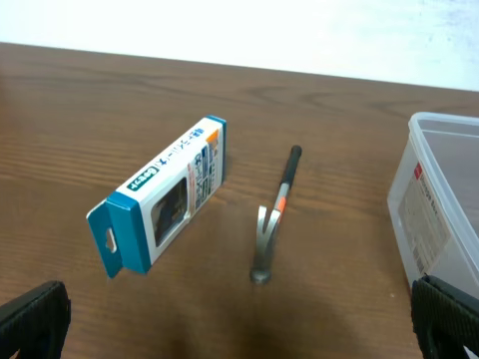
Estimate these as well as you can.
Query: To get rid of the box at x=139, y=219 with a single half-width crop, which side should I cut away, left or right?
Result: left
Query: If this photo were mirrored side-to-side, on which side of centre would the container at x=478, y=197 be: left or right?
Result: left
